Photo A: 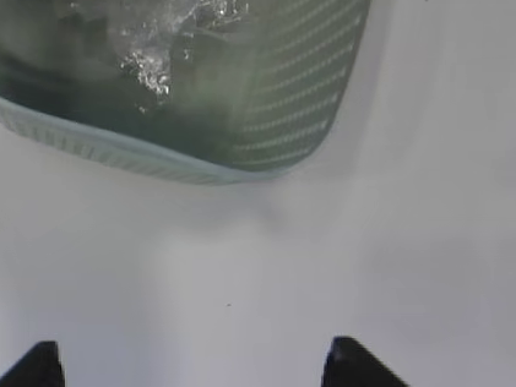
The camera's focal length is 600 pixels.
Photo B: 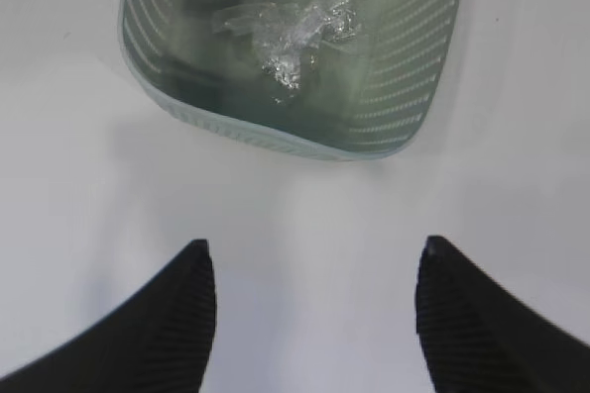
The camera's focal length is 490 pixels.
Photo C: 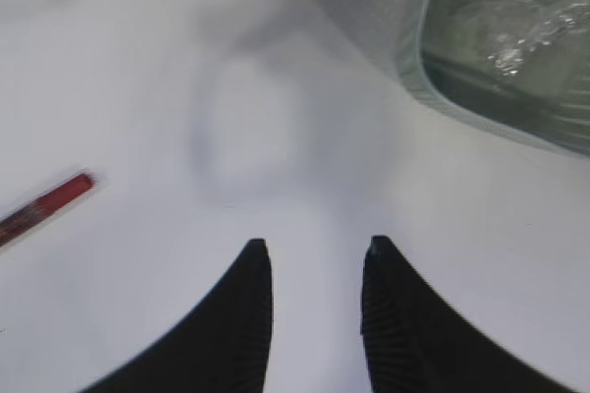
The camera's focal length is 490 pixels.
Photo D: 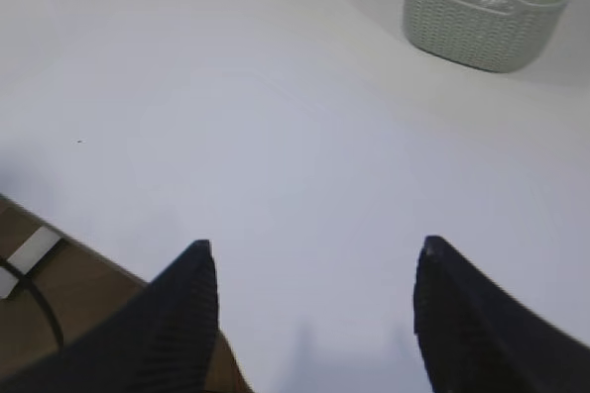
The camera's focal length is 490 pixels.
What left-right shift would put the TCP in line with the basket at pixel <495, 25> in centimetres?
Measured sideways from the fingers, the position of the basket at pixel <495, 25> is 17cm right.

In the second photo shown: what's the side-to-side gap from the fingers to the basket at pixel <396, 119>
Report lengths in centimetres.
For the fingers to line up with the basket at pixel <396, 119>, the hand should shift 5cm right.

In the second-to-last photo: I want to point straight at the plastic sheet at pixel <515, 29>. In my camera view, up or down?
In my own camera frame, to point at the plastic sheet at pixel <515, 29> I have to go up.

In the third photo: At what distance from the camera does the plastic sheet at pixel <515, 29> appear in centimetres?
The depth of the plastic sheet at pixel <515, 29> is 31cm.

